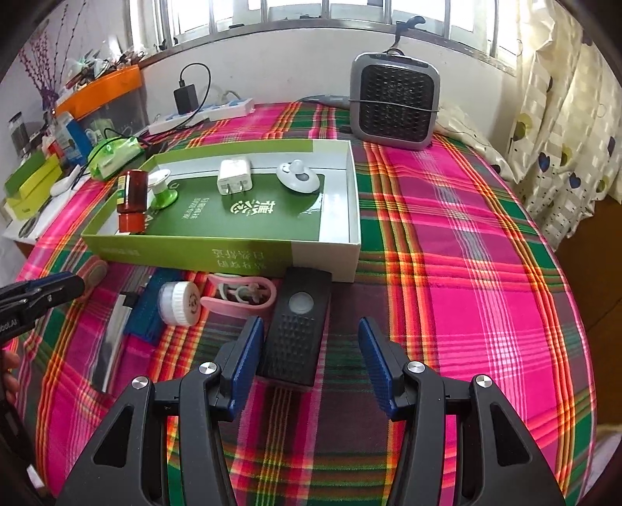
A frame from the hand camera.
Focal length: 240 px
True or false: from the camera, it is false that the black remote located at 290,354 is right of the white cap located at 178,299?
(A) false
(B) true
A
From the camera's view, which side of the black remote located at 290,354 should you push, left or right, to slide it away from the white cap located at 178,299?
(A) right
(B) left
B
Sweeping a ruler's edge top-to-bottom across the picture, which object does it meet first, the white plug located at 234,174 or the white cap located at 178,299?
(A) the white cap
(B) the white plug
B
